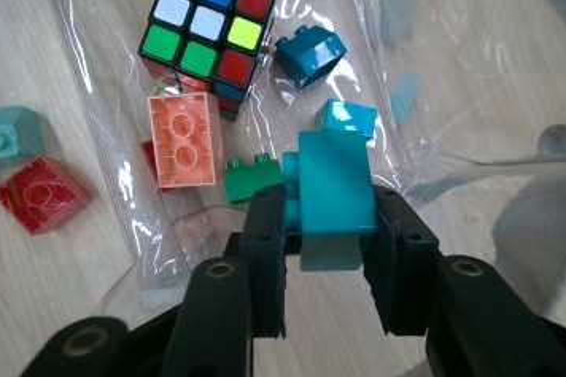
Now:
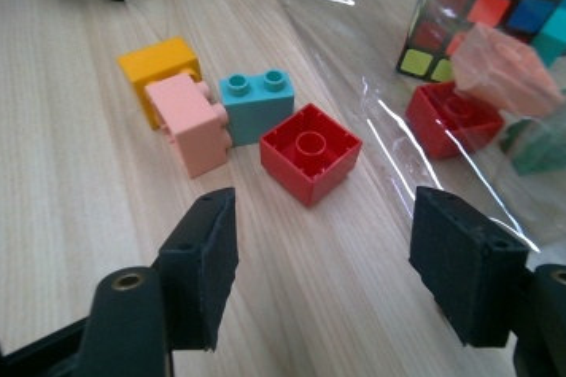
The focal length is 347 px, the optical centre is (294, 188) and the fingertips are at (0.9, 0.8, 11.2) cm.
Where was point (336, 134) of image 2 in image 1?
[60, 187]
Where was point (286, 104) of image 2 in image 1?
[15, 157]
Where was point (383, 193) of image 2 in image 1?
[119, 216]
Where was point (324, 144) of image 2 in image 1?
[50, 195]
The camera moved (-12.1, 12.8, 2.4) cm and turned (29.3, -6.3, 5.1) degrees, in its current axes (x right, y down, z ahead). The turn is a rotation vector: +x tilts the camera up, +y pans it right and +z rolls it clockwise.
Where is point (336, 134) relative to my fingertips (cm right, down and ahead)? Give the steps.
Match in image 1: (60, 187)
Lens distortion: small
Without the rotation = (60, 187) rotated by (-29.3, 6.3, -5.1) degrees = (91, 397)
Parallax in y = 397 - 134 = 263 px
Pixels from centre = 397 - 188 = 209 px
Depth = (focal length · move down - pixels from centre · move ahead) / parallax = (347 · 12.8 - 209 · 2.4) / 263 = (4441.6 - 501.6) / 263 = 3940 / 263 = 15.0 cm
Right of the camera = (x - centre x) · depth / focal length = (336 - 294) · 15.0 / 347 = 1.8 cm
Down from the camera = (y - centre y) · depth / focal length = (134 - 188) · 15.0 / 347 = -2.3 cm
From the fingertips = (right, down, depth) - fingertips = (1.8, -2.3, 15.0) - (0.9, 0.8, 11.2) = (0.9, -3.1, 3.8) cm
Would the fingertips close on that exact spot? no
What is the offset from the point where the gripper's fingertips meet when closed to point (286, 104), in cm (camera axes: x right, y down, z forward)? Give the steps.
Match in image 1: (15, 157)
Lens distortion: small
Without the rotation = (15, 157) rotated by (-29.3, 6.3, -5.1) degrees = (54, 364)
Parallax in y = 364 - 104 = 260 px
Pixels from centre = 364 - 188 = 176 px
Depth = (focal length · move down - pixels from centre · move ahead) / parallax = (347 · 12.8 - 176 · 2.4) / 260 = (4441.6 - 422.4) / 260 = 4019.2 / 260 = 15.5 cm
Right of the camera = (x - centre x) · depth / focal length = (286 - 294) · 15.5 / 347 = -0.4 cm
Down from the camera = (y - centre y) · depth / focal length = (104 - 188) · 15.5 / 347 = -3.8 cm
From the fingertips = (right, down, depth) - fingertips = (-0.4, -3.8, 15.5) - (0.9, 0.8, 11.2) = (-1.3, -4.6, 4.3) cm
Would the fingertips close on that exact spot? no
